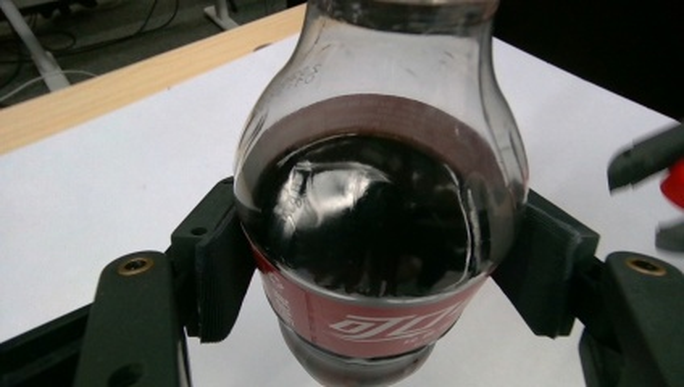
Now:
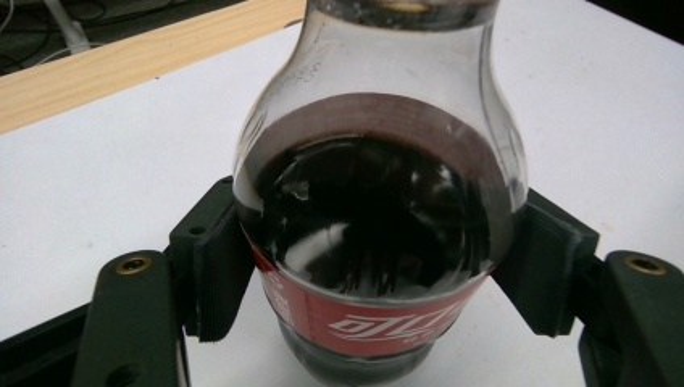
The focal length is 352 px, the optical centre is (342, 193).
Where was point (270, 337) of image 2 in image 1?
hidden
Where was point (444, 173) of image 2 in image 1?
moved
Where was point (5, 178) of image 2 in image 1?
[80, 154]
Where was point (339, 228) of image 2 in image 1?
moved
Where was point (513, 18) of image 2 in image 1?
hidden
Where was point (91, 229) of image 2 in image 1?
[142, 179]
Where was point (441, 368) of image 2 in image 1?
hidden
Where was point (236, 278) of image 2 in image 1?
on the gripper
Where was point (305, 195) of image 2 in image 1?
moved
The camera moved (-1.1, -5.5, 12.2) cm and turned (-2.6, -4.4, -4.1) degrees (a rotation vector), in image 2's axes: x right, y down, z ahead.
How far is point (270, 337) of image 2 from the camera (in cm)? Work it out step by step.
Match in image 1: hidden, so can't triangulate
Depth by eye ~ 15.7 cm
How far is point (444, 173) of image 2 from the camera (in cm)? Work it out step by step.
Match in image 1: it moved, so can't triangulate
Depth by eye ~ 6.7 cm
